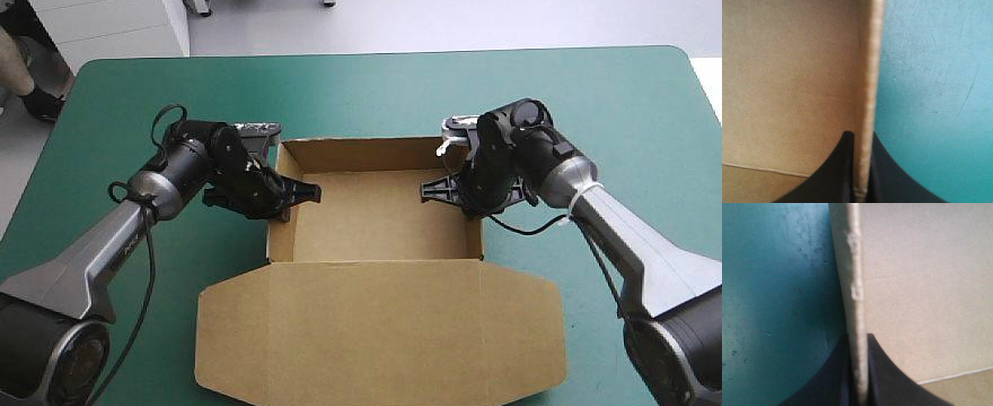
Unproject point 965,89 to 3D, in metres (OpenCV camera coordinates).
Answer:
(0.097, -0.002, 0.187)

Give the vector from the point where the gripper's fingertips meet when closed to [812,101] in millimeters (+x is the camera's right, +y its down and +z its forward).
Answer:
(-40, -23, 59)

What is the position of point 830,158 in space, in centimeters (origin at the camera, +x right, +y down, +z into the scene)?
(-1.1, 2.8, 8.9)

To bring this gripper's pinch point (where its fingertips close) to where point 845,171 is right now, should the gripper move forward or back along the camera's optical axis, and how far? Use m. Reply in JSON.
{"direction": "back", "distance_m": 0.044}

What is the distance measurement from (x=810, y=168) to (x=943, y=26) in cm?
17.4

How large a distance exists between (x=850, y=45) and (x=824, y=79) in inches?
1.40

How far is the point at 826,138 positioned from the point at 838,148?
0.096 meters

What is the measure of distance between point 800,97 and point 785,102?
0.57 inches

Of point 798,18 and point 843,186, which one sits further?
point 798,18

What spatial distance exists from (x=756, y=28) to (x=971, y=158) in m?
0.222

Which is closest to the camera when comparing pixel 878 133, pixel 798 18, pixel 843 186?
pixel 843 186

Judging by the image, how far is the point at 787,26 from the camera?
0.168 m

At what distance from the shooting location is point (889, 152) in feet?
0.660

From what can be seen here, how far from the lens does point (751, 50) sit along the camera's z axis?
0.175 m

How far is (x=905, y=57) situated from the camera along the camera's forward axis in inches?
7.29

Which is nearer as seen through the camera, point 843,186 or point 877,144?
point 843,186

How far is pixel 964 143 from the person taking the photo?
196mm

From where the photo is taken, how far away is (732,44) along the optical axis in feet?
0.572

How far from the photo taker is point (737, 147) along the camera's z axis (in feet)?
0.639

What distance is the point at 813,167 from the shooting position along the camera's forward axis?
0.197 meters

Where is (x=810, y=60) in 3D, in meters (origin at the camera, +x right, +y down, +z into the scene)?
(-0.038, -0.026, 0.173)

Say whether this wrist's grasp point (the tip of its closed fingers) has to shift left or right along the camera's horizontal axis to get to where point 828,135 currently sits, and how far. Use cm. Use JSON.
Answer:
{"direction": "left", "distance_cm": 2.7}

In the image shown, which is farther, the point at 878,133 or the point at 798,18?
the point at 878,133

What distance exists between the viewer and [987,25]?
0.584 feet

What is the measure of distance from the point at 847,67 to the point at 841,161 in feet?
0.329

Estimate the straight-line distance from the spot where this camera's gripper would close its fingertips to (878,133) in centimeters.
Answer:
7.9

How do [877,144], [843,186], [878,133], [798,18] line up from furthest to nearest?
1. [878,133]
2. [798,18]
3. [877,144]
4. [843,186]
